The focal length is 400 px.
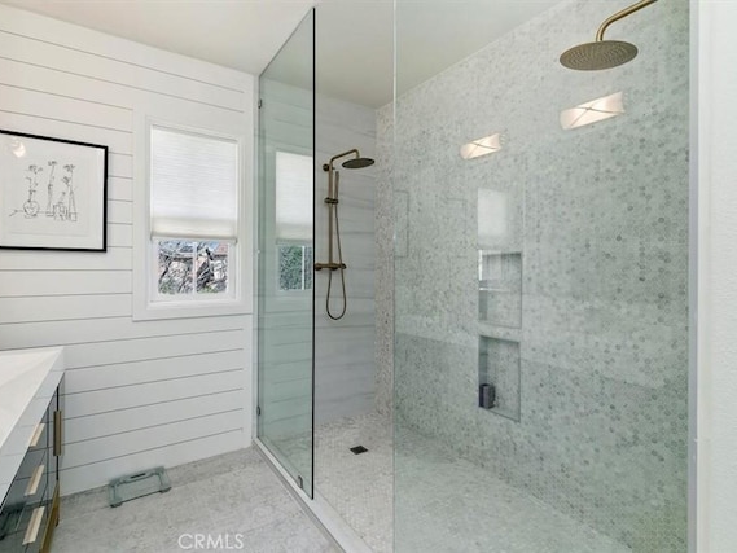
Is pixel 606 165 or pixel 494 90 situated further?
pixel 494 90

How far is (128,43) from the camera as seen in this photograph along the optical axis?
242 centimetres

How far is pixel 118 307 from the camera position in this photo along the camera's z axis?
241cm

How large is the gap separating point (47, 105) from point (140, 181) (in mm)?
576

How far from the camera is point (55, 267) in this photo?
2.22m

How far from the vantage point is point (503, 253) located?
193 cm

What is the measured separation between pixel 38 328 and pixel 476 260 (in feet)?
7.80

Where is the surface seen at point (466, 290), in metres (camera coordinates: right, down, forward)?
(0.51, 0.07, 2.09)

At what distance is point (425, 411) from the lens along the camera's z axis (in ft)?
7.59

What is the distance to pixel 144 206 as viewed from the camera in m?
2.47

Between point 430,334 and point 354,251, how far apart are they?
3.95 feet

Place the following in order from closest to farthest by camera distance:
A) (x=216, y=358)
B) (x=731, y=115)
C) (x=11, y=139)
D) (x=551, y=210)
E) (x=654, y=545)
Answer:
1. (x=731, y=115)
2. (x=654, y=545)
3. (x=551, y=210)
4. (x=11, y=139)
5. (x=216, y=358)

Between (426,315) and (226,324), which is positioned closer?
(426,315)

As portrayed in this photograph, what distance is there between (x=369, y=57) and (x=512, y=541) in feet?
8.95

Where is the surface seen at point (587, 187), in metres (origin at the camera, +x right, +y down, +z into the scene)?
(0.86, -0.35, 1.60)

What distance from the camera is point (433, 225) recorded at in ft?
7.13

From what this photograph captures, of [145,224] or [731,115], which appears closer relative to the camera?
[731,115]

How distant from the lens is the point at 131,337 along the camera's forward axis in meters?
2.45

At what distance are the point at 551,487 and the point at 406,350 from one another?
0.95m

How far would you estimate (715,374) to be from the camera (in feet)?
2.52

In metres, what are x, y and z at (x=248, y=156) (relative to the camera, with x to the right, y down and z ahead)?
(-0.86, -0.86, 2.85)

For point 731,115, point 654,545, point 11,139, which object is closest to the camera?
point 731,115

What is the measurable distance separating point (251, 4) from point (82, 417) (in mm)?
2488
